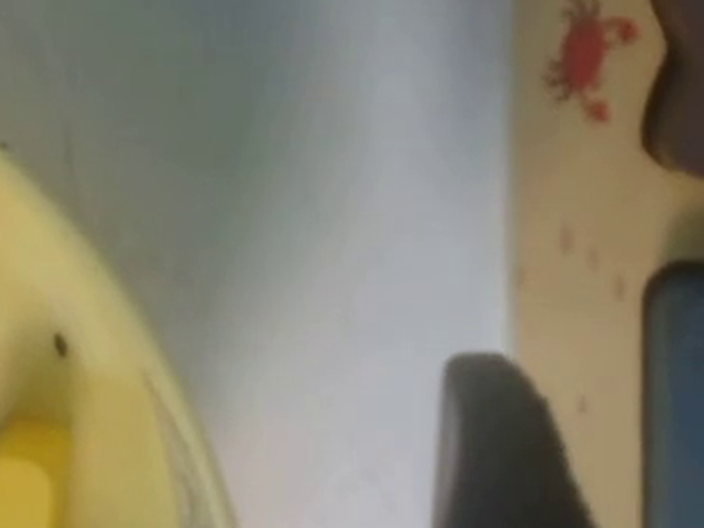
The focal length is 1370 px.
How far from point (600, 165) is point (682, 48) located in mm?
15

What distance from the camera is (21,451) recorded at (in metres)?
0.143

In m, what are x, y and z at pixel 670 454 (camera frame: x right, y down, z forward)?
(0.033, 0.020, 0.152)

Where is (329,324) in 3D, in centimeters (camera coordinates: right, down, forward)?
(-0.3, 0.7, 15.3)

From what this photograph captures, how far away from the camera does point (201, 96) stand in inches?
5.81

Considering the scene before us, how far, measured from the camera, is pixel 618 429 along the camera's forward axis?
156mm

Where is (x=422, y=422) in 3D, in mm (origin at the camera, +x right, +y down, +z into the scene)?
(8, 18, 156)

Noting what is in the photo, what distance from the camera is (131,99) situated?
0.483 feet

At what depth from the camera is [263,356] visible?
154 mm

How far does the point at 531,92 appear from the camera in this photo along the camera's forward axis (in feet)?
0.486

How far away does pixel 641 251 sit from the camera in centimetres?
15.2

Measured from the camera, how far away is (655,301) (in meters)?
0.150

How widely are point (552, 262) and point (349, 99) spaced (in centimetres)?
2.8

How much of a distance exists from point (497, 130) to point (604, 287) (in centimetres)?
2.1

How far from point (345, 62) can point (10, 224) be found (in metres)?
0.040

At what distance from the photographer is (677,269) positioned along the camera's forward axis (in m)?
0.151

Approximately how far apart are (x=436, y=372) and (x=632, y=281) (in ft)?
0.076
